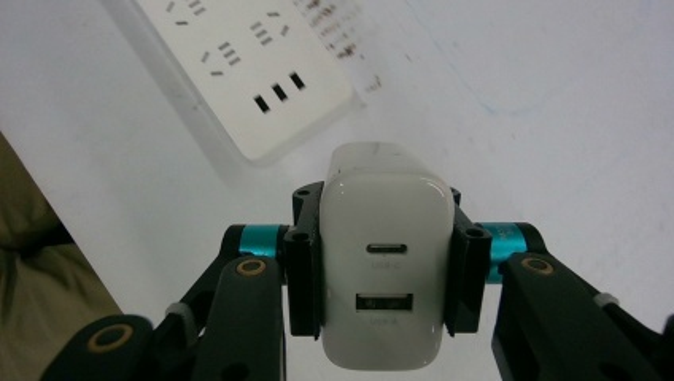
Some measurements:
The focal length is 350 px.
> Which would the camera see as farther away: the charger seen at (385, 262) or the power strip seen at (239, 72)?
power strip
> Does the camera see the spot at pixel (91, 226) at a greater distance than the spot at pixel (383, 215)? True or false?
True.
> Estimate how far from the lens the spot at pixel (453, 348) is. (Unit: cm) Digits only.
25.2
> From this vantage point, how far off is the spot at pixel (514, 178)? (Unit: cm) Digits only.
26.2
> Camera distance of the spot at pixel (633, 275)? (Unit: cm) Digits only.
26.4
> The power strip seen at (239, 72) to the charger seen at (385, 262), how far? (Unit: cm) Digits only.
18.9
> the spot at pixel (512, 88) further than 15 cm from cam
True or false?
True.
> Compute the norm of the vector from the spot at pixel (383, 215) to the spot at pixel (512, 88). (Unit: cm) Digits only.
24.2
